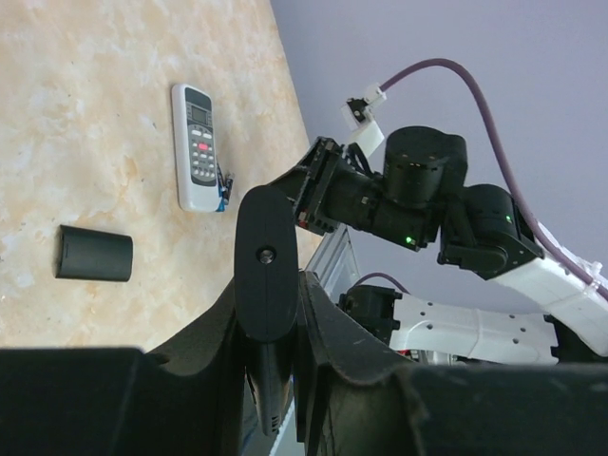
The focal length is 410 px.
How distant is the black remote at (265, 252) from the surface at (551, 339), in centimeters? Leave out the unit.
53.3
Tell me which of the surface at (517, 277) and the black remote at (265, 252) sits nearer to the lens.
black remote at (265, 252)
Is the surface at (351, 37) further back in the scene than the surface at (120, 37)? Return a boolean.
True
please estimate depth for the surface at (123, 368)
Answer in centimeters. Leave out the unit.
3.5
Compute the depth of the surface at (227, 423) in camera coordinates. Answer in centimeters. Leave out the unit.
9.6
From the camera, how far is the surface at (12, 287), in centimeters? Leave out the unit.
25.7
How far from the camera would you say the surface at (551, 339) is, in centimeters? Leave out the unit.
51.3
